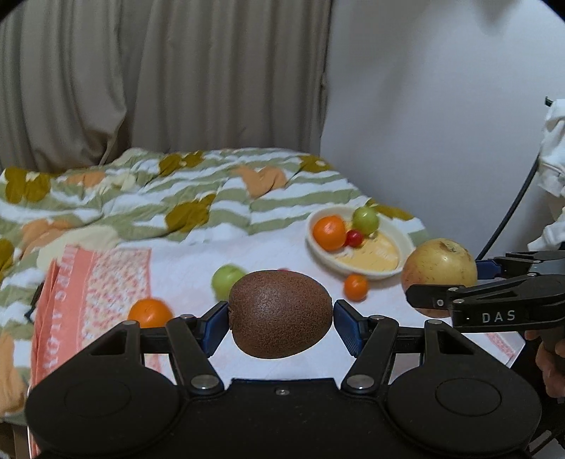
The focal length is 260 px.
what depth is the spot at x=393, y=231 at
48.8 cm

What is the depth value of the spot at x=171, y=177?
101.5 cm

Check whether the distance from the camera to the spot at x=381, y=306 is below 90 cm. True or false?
true

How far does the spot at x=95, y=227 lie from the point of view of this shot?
65.3 cm

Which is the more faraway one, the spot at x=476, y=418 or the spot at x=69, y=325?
the spot at x=69, y=325

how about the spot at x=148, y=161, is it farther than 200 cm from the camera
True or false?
false

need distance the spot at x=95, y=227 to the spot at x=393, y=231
80.5 cm

